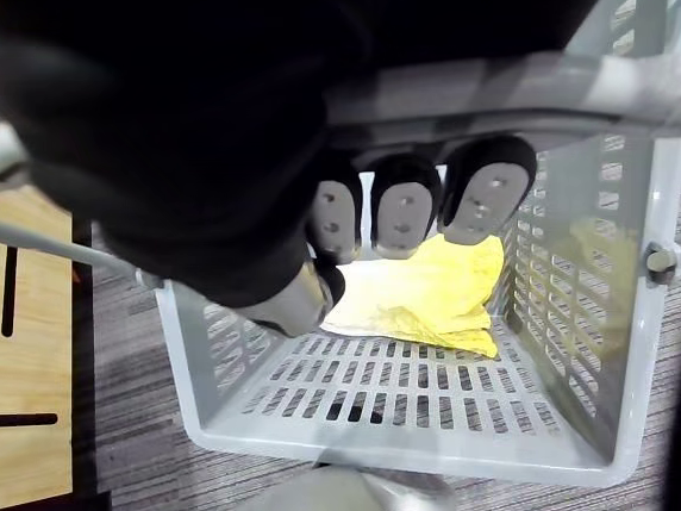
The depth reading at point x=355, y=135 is 2.8 in.
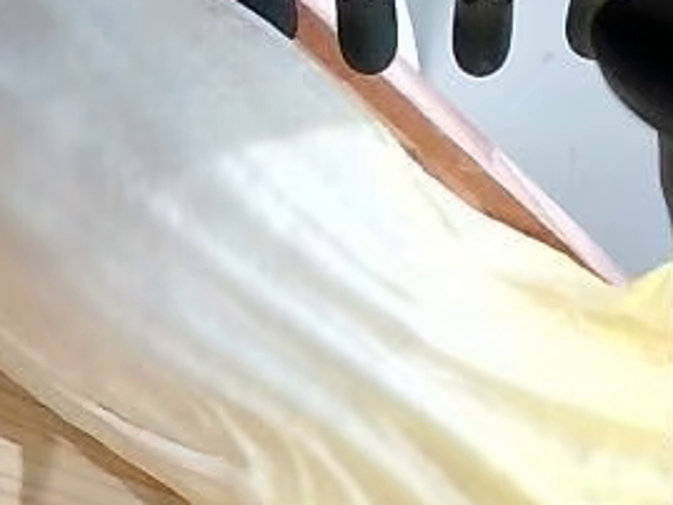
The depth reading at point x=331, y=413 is 5.1 in.
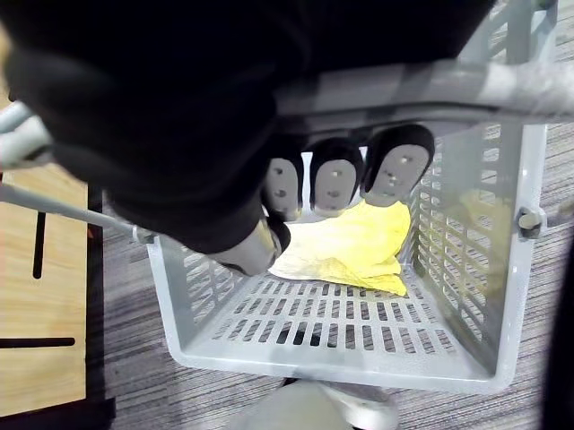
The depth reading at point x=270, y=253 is 4.3 in.
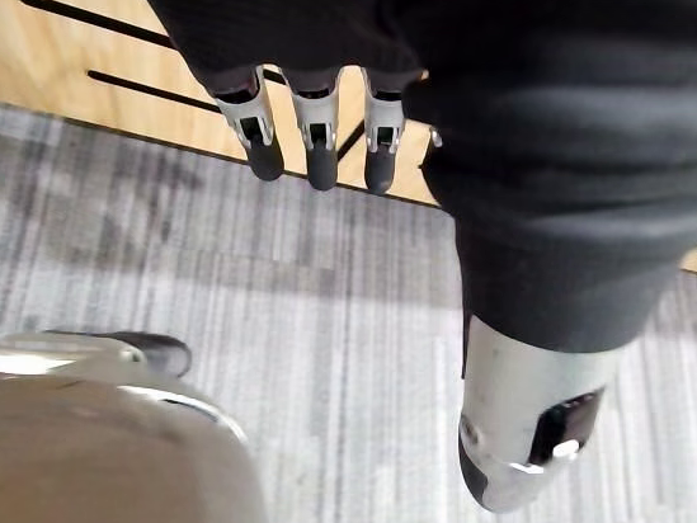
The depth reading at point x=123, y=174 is 22.3 in.
